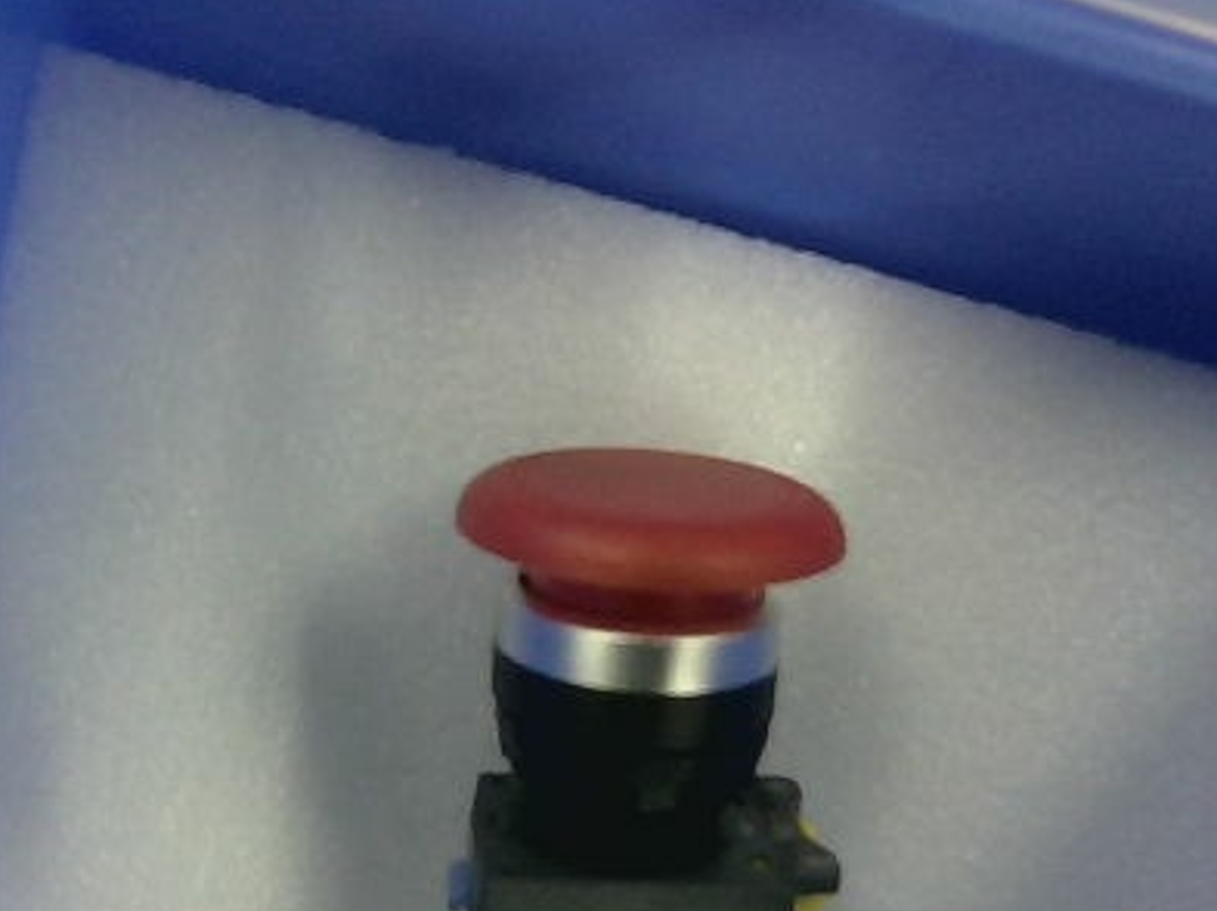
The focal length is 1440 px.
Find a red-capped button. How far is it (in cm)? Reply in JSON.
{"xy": [617, 534], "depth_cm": 13.9}
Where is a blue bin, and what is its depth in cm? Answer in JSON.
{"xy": [1004, 82], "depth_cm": 12.6}
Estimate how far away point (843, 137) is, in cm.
14.1
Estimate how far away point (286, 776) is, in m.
0.175
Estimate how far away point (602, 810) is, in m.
0.144
